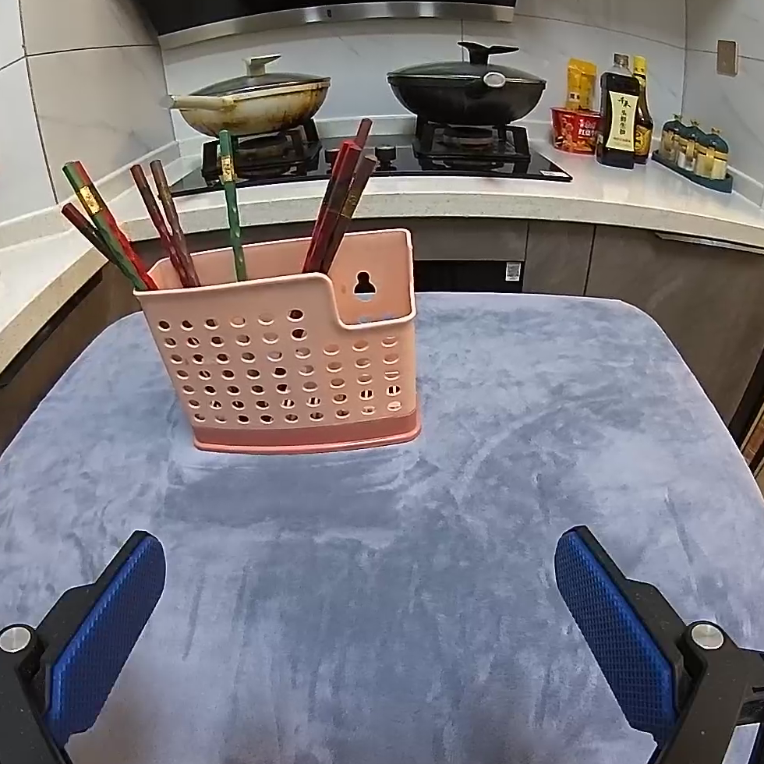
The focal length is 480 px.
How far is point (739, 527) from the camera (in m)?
0.262
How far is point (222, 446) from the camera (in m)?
0.375
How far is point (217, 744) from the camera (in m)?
0.200
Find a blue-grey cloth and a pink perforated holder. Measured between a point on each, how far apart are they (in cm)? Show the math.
Blue-grey cloth: pixel (363, 688), depth ≈ 22.5 cm
Pink perforated holder: pixel (285, 361), depth ≈ 31.6 cm
Difference in the image plane ≈ 18.6 cm
Depth difference = 31.6 − 22.5 = 9.1 cm
Total distance = √(difference in the image plane² + depth difference²) = √(18.6² + 9.1²) = 20.7 cm
